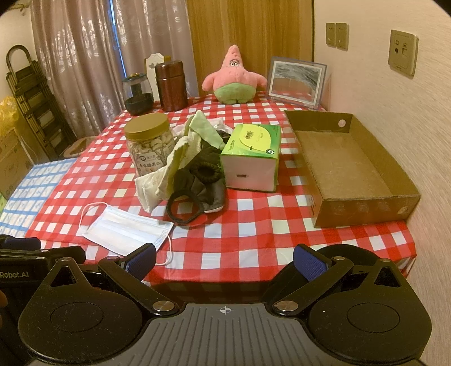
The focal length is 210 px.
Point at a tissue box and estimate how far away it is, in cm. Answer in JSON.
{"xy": [249, 156], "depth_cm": 33.7}
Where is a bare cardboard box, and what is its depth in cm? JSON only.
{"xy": [356, 183], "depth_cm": 37.5}
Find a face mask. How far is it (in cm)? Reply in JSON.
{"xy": [121, 231], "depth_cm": 34.1}
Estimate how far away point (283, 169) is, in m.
0.428
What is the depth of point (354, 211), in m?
0.281
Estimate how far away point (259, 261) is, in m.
0.284
